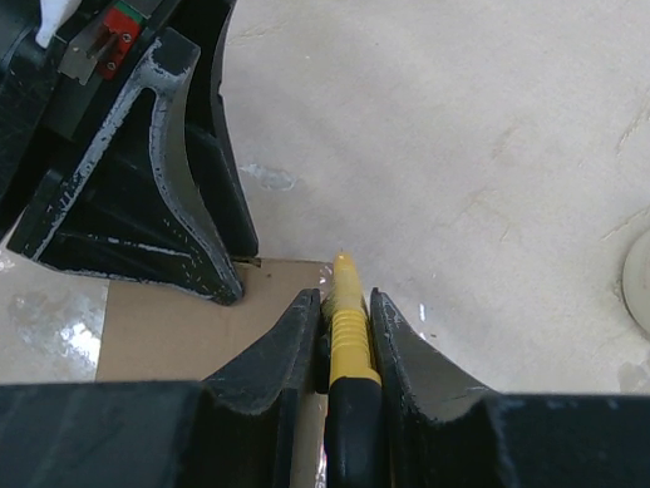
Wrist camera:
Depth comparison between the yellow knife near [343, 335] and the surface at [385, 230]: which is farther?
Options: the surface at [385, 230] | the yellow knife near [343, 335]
the surface at [385, 230]
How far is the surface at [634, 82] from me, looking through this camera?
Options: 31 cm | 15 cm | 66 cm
31 cm
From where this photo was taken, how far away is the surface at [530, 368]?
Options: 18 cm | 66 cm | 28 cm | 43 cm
28 cm
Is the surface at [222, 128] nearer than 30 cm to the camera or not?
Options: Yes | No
Yes
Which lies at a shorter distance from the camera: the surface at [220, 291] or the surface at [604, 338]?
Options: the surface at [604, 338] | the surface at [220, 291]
the surface at [220, 291]
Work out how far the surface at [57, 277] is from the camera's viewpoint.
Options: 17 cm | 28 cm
28 cm
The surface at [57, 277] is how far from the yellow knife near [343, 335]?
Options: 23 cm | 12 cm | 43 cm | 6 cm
23 cm
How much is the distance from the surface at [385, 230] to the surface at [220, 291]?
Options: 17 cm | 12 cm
12 cm
